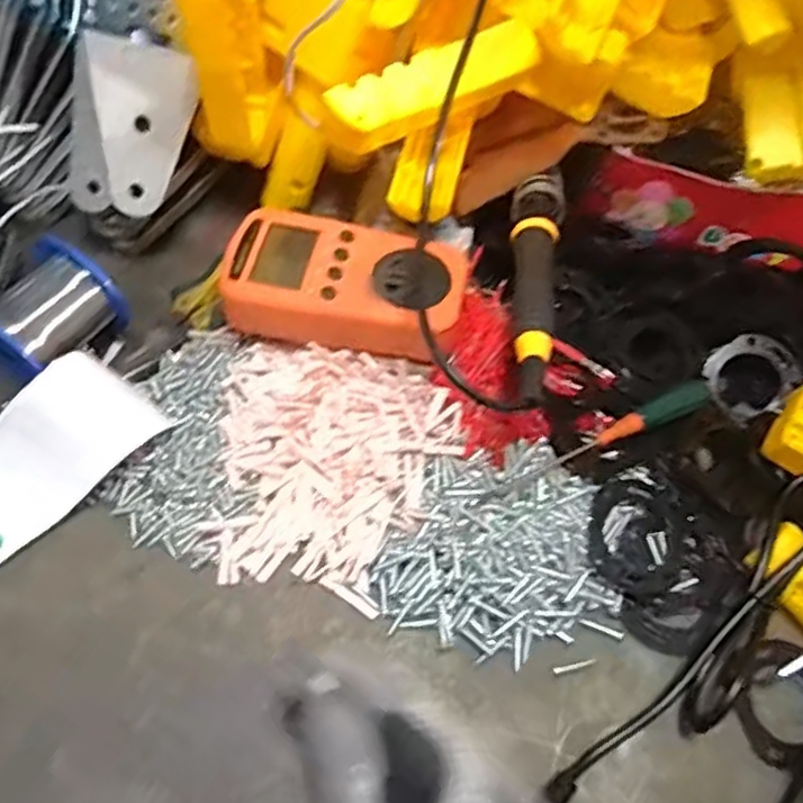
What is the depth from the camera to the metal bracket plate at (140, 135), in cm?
42.8
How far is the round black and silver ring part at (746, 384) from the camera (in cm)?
43.1
